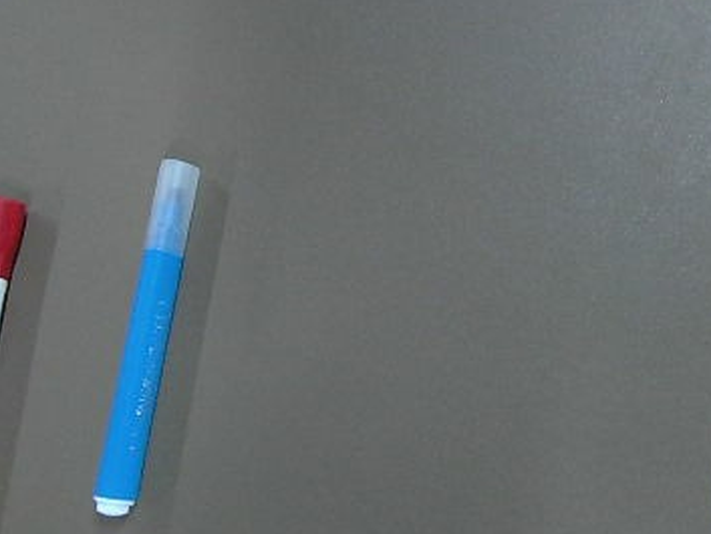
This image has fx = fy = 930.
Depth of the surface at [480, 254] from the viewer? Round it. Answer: About 35 cm.
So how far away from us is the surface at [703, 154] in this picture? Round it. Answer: About 34 cm.
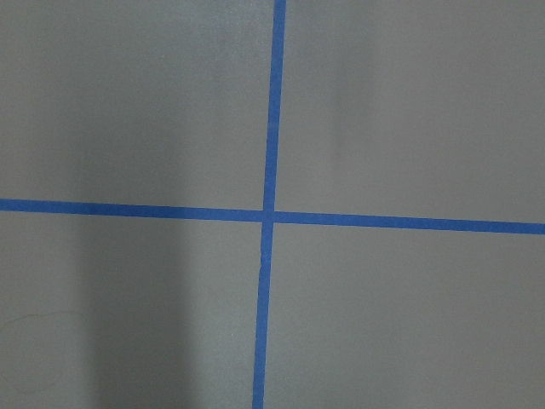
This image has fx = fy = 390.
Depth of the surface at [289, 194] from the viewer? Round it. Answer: About 35 cm.
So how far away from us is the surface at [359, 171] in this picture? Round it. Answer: About 35 cm.
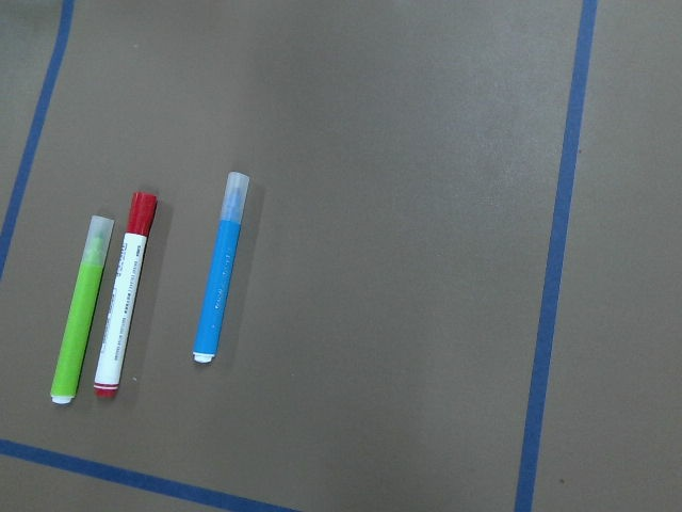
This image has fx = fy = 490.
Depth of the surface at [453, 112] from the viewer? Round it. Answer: About 35 cm.
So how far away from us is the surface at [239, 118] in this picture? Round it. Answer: About 37 cm.
